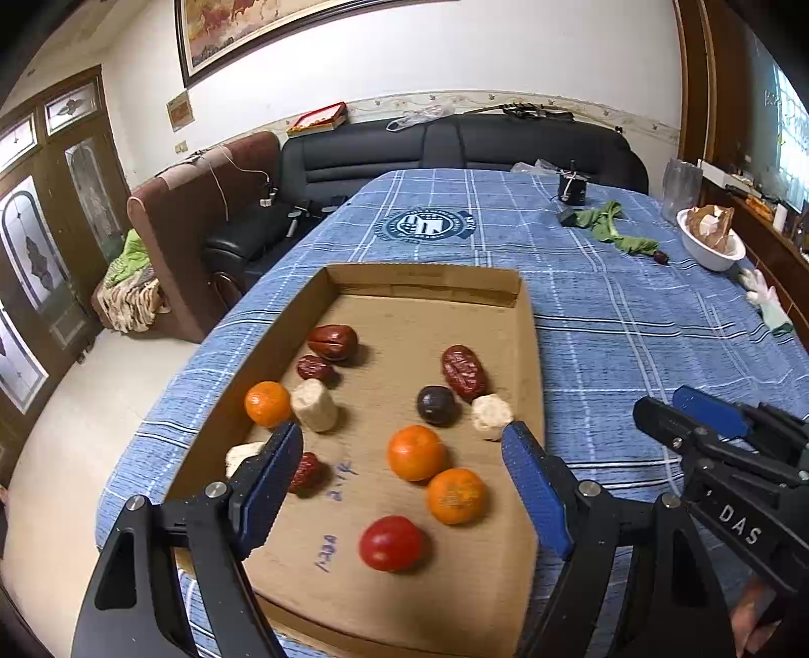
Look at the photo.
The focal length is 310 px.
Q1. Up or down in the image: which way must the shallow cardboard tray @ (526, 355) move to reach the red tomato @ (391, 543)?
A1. down

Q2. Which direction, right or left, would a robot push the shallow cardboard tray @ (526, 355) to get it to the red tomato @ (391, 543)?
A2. left

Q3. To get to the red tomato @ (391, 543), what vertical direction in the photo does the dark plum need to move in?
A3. down

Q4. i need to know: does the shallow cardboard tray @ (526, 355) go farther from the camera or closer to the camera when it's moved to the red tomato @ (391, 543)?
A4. closer

